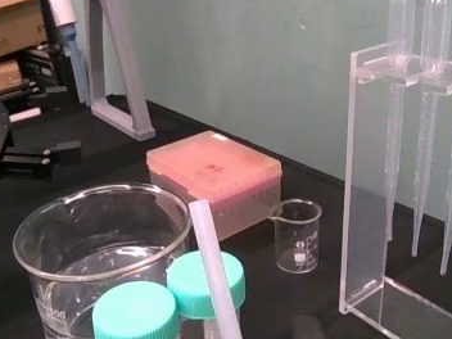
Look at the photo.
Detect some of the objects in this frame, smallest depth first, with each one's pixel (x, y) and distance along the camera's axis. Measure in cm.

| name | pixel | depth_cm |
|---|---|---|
| small glass beaker | [295, 221] | 38.2 |
| pink plastic box | [240, 184] | 44.5 |

